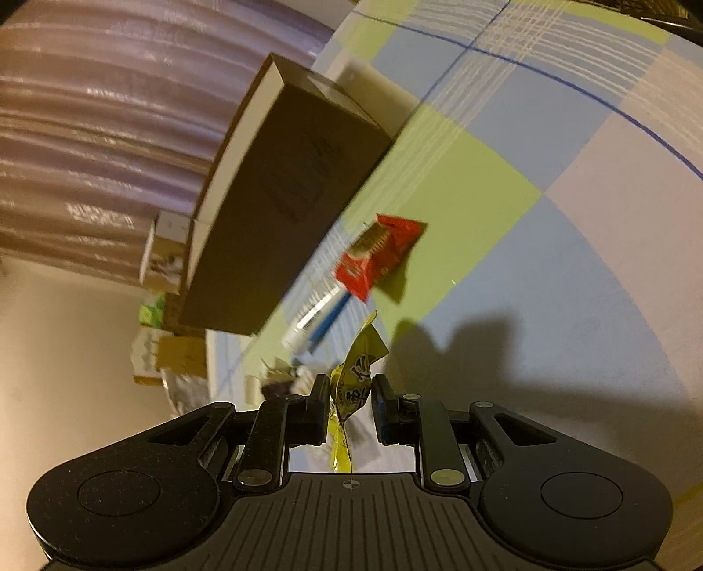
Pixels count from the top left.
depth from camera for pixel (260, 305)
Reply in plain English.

It's about 42.8 centimetres away.

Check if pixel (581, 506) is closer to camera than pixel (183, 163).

Yep

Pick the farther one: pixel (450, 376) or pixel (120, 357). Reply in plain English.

It's pixel (120, 357).

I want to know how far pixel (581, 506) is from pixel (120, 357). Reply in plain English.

About 206.4 centimetres apart.

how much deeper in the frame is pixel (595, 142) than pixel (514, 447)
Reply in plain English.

6.7 centimetres, approximately.

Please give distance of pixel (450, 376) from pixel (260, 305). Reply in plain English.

My estimate is 30.1 centimetres.

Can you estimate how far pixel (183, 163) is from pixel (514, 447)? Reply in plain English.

I'd say 170.1 centimetres.

